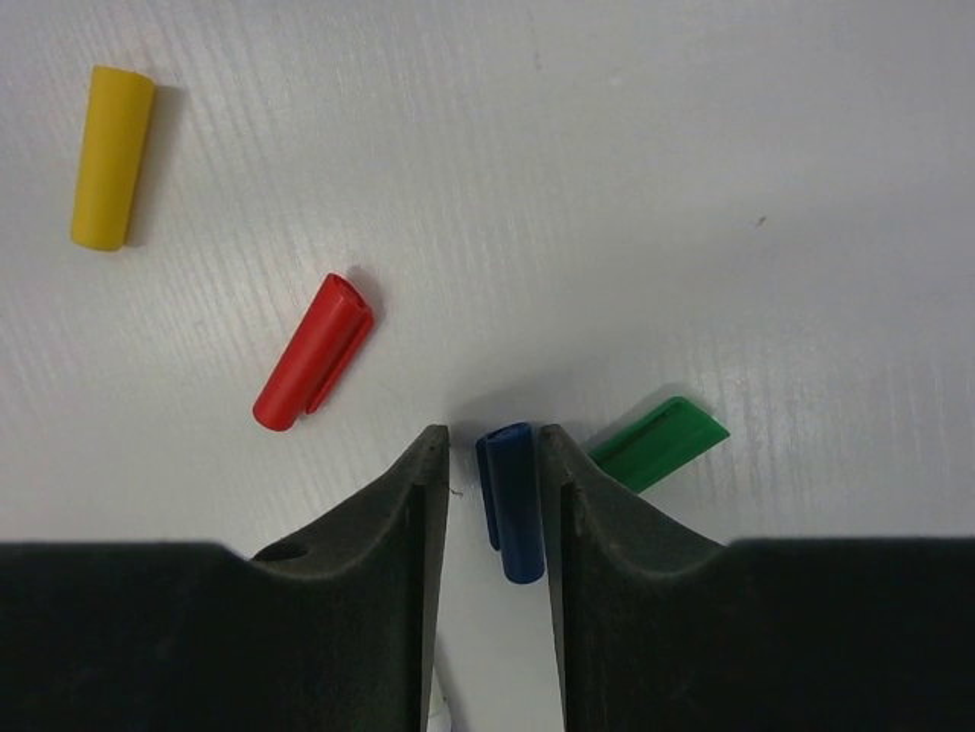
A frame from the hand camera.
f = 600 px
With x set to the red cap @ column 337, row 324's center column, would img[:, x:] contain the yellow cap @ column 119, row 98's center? No.
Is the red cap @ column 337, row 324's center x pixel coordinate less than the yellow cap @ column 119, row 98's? No.
